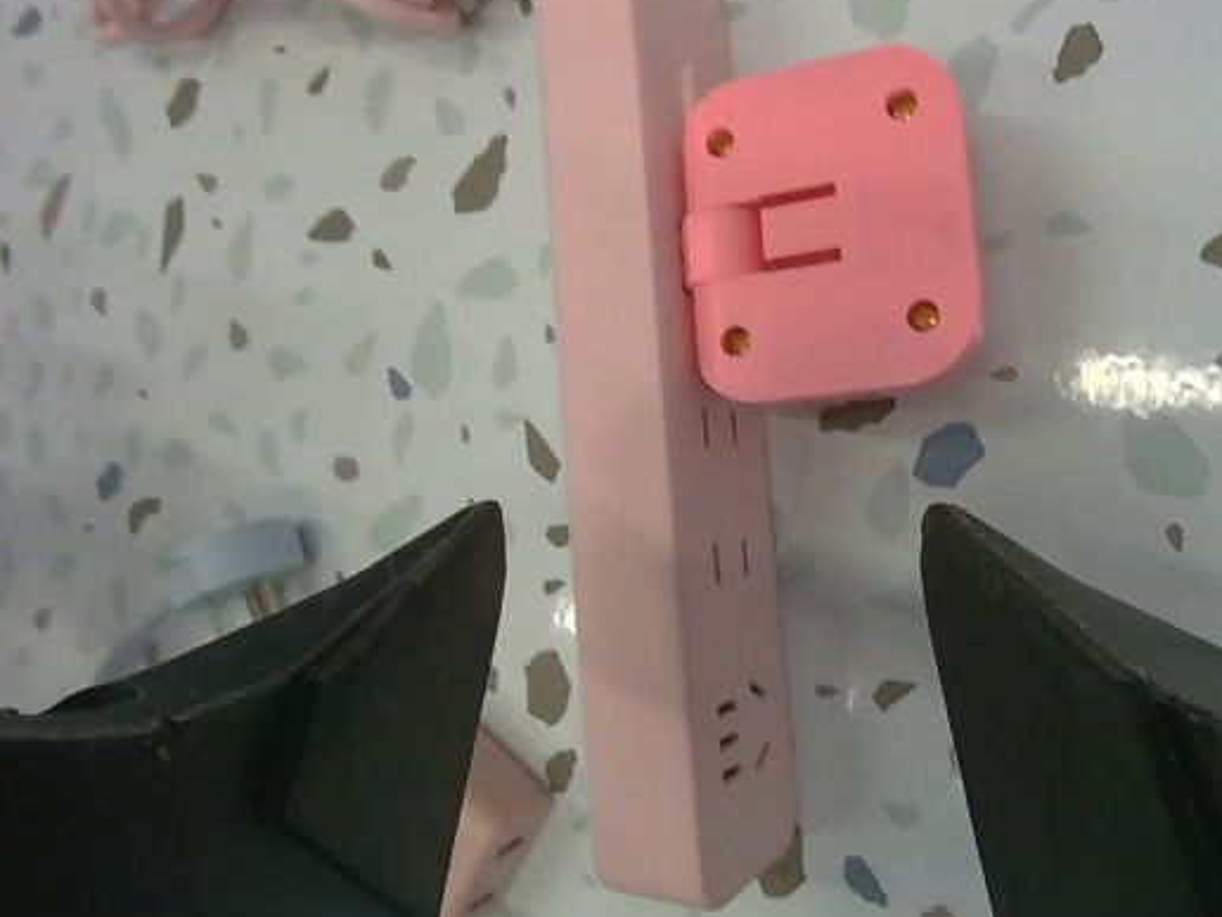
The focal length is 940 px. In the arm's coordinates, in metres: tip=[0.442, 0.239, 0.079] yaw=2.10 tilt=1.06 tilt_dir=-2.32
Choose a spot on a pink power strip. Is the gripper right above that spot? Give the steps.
Pink power strip: pixel (678, 607)
Where the gripper would land: (849, 525)
Offset right in the picture ≈ -0.020 m
Offset up in the picture ≈ -0.016 m
Picture right, in the arm's axes = (cos(yaw), sin(yaw)) = (cos(2.10), sin(2.10)) = (-0.505, 0.863)
Picture up, in the arm's axes = (-sin(yaw), cos(yaw)) = (-0.863, -0.505)
Move = offset right × picture right + offset up × picture up = -0.020 × (-0.505, 0.863) + (-0.016) × (-0.863, -0.505) = (0.024, -0.009) m
New position = tip + move = (0.442, 0.239) + (0.024, -0.009) = (0.466, 0.230) m
Distance to move = √(0.024² + (-0.009)²) = 0.026 m
Lined up (within 0.02 m)? 0.026 ≥ 0.02, so no
